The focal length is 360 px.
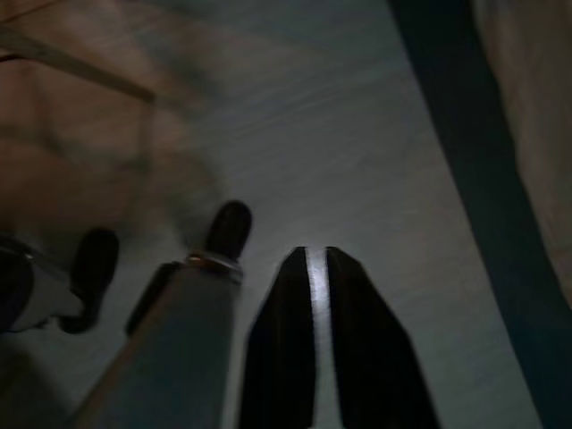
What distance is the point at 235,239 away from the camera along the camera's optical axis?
24.80 inches

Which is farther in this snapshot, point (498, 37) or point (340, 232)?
point (340, 232)

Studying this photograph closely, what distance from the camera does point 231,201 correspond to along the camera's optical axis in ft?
2.11

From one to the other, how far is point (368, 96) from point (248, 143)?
0.23 m

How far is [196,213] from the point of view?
0.64 meters

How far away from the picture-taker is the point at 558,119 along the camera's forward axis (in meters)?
0.36

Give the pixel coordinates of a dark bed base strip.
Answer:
(465, 178)

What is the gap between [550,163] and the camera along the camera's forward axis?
0.39 meters

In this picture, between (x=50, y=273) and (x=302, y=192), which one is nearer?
(x=50, y=273)

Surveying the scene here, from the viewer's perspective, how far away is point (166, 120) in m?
0.62

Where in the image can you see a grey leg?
(178, 332)

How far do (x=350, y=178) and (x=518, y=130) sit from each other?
0.29 metres

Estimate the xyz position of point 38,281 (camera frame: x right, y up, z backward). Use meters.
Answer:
(-0.280, -0.081, -0.408)

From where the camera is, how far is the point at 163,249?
0.64 m

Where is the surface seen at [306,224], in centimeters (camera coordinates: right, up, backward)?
(3.5, -2.6, -65.3)

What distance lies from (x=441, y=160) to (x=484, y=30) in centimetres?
29.1

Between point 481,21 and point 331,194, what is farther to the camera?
point 331,194

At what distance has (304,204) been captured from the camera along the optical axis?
651mm

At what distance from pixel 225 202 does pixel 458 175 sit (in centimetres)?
40.4
